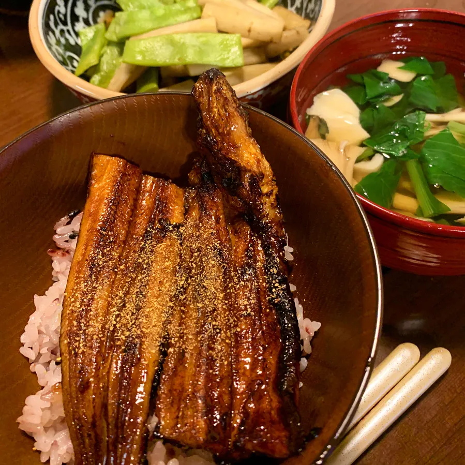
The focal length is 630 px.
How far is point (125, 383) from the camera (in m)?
0.206
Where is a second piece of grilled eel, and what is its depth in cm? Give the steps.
Location: (264, 268)
Endpoints: (220, 72), (279, 454)
Span in the image = sqrt((279 - 220)^2 + (454 - 72)^2) = 387 px
Physical span ≈ 13.8 cm
Depth = focal length * physical span / span in the image = 630 * 13.8 / 387 = 22.5 cm
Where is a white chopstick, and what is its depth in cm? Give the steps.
Location: (387, 377)
Endpoints: (347, 429), (414, 344)
Span in the image = sqrt((414 - 347)^2 + (429 - 344)^2) = 108 px
Physical span ≈ 4.0 cm
Depth = focal length * physical span / span in the image = 630 * 4.0 / 108 = 23.3 cm
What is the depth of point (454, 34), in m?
0.283
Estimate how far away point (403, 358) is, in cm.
23.8
